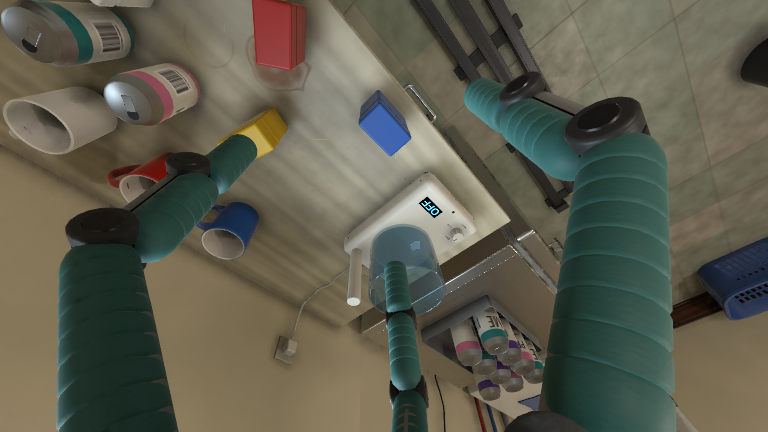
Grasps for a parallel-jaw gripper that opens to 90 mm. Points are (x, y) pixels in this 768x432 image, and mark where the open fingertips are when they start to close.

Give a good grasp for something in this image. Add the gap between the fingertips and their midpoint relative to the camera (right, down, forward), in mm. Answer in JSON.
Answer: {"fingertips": [[364, 143], [404, 102]], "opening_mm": 89, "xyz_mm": [0, -145, 441]}

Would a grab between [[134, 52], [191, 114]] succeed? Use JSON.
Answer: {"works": false, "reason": "slips"}

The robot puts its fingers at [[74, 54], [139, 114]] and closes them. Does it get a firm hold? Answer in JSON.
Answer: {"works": false, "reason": "finger_hits_object"}

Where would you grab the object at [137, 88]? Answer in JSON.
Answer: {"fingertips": [[121, 62], [169, 127]]}

